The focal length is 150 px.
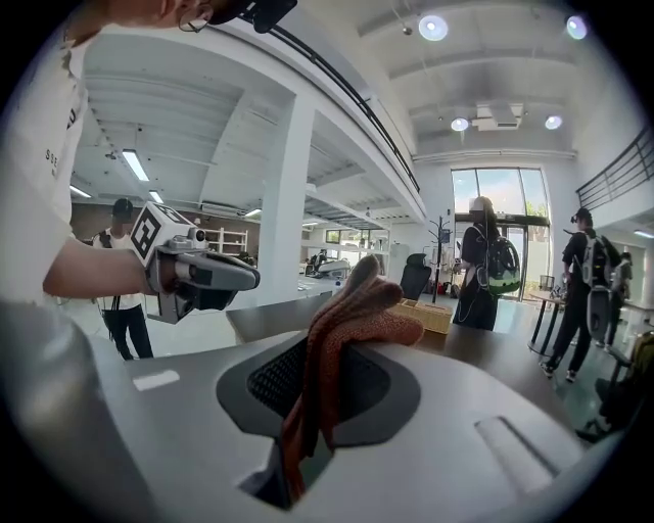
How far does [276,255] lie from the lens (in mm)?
1010

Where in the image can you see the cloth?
(348, 327)

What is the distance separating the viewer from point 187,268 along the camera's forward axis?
0.15m

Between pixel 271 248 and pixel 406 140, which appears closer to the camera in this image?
pixel 271 248

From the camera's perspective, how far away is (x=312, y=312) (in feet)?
2.57

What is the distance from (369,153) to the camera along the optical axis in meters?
1.85

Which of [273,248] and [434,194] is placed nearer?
[273,248]

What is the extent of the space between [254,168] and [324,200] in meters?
2.25

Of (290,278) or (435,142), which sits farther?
(435,142)

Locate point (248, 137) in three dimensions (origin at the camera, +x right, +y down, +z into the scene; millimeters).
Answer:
(-1128, -1728, 1799)

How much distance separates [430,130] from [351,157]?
543.2cm

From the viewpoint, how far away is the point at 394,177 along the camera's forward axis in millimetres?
2593

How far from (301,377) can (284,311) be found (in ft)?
2.40

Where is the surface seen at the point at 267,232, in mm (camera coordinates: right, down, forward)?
(-422, -164, 1066)

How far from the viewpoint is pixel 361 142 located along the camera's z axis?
66.48 inches

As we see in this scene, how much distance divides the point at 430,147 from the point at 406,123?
144.5 centimetres

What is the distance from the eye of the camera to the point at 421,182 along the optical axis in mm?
5111

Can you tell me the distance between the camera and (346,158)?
8.095 ft
